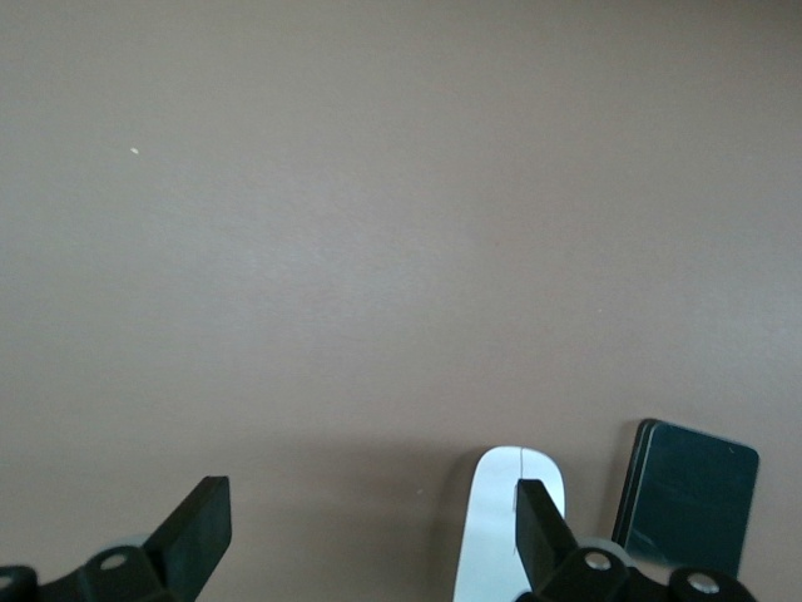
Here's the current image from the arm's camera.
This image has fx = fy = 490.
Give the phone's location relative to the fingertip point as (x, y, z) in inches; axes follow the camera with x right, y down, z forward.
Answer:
(7.3, 2.4, 5.3)
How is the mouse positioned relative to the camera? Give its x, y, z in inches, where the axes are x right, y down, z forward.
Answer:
(2.1, 5.0, 10.9)
